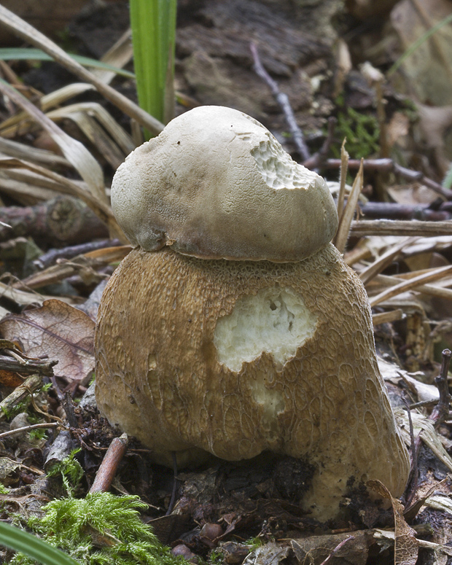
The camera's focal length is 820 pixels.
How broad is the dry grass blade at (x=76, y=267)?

~0.7 cm.

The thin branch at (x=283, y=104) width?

~0.4 cm.

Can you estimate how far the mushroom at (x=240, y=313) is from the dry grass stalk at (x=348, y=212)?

~7.9 cm.

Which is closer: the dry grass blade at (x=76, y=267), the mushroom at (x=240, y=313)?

The mushroom.

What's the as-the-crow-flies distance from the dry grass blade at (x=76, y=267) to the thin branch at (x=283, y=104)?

~13.6 cm.

